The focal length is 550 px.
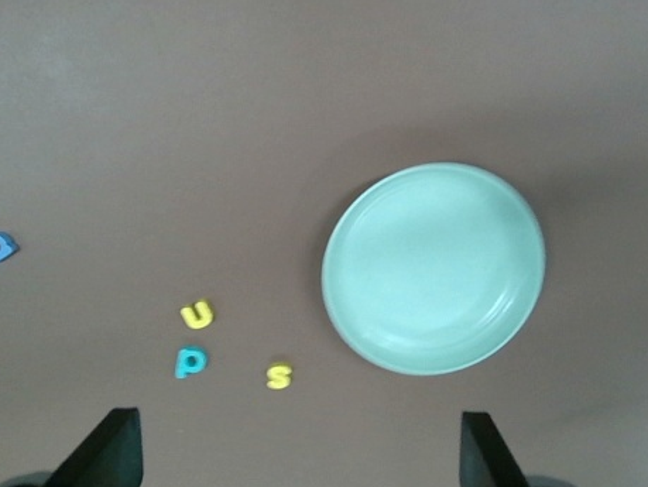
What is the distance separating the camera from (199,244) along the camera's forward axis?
495mm

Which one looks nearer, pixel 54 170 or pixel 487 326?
pixel 54 170

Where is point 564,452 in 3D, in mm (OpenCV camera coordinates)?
(254, 221, 574)

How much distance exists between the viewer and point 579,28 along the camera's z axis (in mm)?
445

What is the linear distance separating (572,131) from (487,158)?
78mm

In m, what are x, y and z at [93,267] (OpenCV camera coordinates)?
(-0.207, 0.021, 0.499)

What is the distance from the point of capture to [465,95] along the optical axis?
46.0 centimetres

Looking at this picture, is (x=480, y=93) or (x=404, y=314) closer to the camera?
(x=480, y=93)

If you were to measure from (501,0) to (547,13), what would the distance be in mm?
40

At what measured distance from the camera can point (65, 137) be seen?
1.523 ft

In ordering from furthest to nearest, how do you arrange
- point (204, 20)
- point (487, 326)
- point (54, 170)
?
point (487, 326) → point (54, 170) → point (204, 20)

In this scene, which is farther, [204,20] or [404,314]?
[404,314]

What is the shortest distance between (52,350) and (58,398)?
5.2 centimetres

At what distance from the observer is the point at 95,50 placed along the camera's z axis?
443 mm

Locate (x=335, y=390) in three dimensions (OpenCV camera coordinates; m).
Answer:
(0.011, 0.145, 0.544)

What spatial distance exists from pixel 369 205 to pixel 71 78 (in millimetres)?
269

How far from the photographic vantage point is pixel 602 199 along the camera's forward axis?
491 millimetres

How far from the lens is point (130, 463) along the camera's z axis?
14.8 cm

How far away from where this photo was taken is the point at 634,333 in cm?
53.3

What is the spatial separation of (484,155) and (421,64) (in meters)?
0.098

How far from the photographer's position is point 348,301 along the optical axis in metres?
0.504

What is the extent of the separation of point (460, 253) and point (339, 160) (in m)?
0.141

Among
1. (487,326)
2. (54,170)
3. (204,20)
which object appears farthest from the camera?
(487,326)
